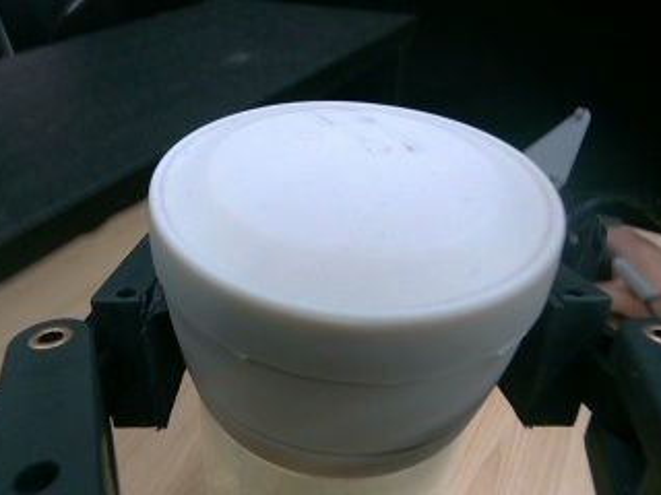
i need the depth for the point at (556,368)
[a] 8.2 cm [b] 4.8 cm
[a] 8.2 cm
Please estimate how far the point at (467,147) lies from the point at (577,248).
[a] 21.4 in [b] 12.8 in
[b] 12.8 in
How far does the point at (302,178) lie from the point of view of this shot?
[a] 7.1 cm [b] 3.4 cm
[a] 7.1 cm
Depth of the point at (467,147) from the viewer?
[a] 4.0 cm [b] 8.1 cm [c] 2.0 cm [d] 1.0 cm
[b] 8.1 cm
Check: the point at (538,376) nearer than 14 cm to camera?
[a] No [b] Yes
[b] Yes
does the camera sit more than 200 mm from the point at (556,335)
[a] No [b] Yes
[a] No
